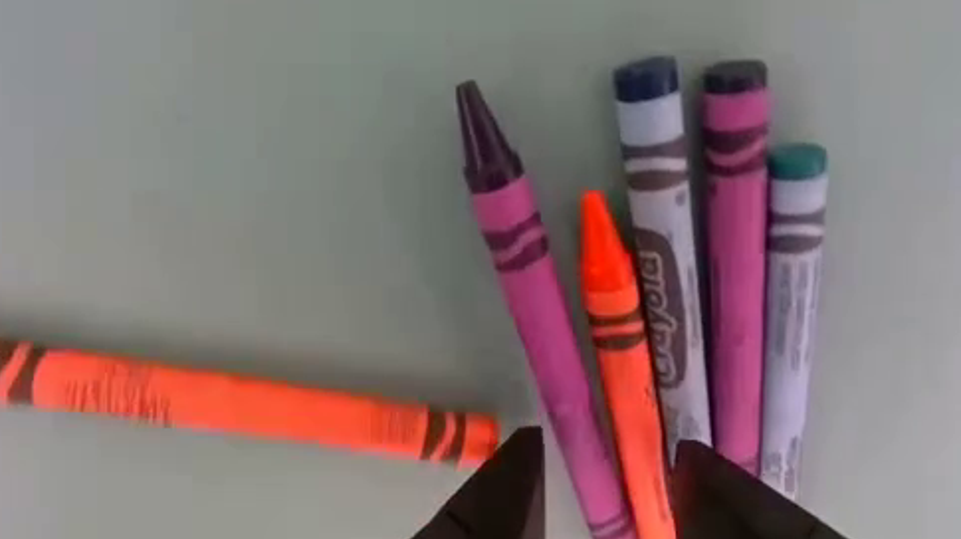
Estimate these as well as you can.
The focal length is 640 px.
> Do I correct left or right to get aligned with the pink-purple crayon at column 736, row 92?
right
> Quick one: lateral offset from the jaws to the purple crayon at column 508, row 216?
1.6 cm left
